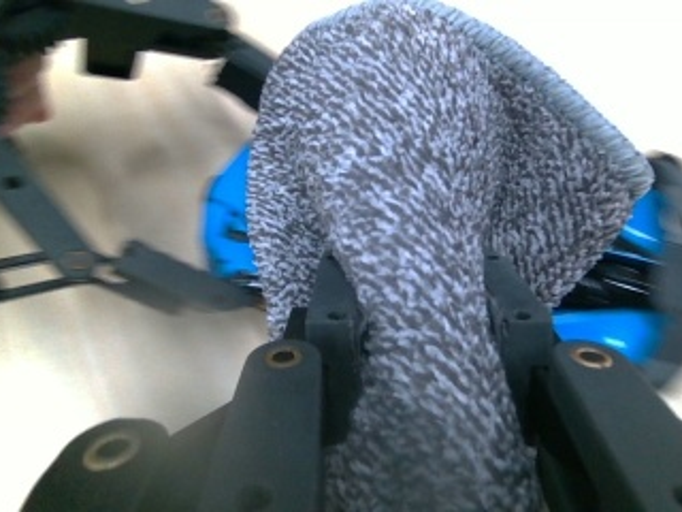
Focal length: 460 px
The range from the camera to the spot at (122, 137) is 20.1 cm.
Looking through the camera, the spot at (593, 35) is about 18.4 cm away.
Subtracting the depth of the spot at (469, 417) from that of the spot at (599, 94) gives 10.9 cm.
The spot at (574, 310) sits 10.4 cm from the camera.
In camera coordinates, the spot at (325, 86) has a depth of 8.9 cm.
The spot at (231, 146) has a depth from the camera of 18.9 cm.
